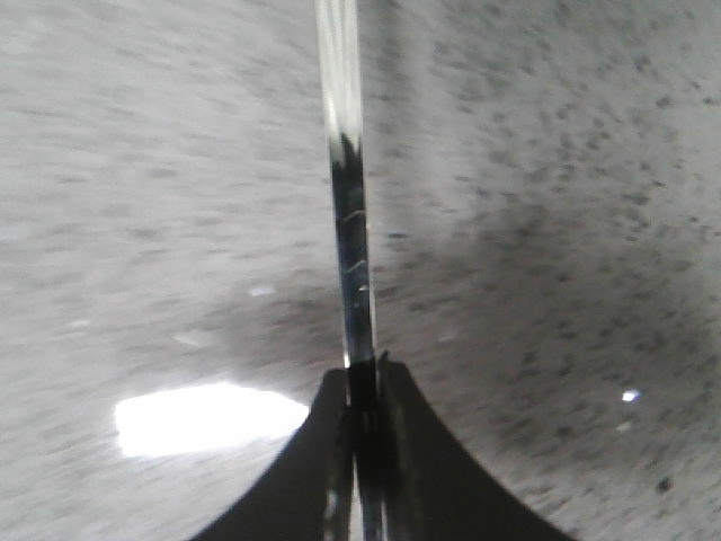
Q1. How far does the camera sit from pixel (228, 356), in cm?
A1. 14.9

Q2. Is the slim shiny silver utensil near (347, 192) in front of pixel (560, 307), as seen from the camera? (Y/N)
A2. Y

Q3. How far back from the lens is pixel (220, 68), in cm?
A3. 14.5

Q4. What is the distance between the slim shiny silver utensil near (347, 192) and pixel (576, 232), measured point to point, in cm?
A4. 7.0

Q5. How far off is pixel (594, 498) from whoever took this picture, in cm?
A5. 14.2

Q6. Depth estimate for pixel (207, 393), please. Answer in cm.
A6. 15.0

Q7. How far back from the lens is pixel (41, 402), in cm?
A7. 15.5

